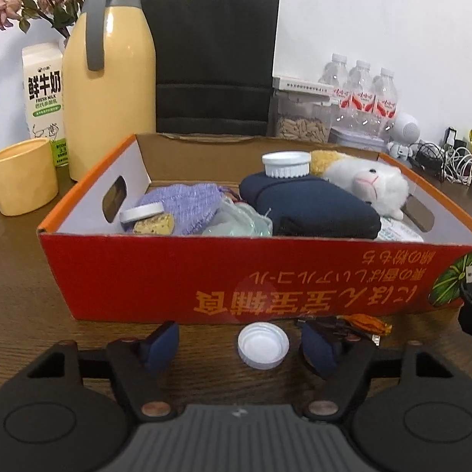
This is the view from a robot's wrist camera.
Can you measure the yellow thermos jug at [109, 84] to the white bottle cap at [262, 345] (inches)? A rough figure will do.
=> They're about 13 in apart.
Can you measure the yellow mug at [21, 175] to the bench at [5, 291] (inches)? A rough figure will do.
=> They're about 6 in apart.
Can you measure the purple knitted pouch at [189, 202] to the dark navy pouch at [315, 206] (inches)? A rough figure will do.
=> They're about 5 in apart.
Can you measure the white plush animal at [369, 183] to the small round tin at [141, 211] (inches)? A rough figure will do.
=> They're about 7 in apart.
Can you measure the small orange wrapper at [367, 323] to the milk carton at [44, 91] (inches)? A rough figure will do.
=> They're about 21 in apart.
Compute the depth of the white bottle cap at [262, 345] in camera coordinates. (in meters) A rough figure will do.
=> The white bottle cap at [262, 345] sits about 0.16 m away.
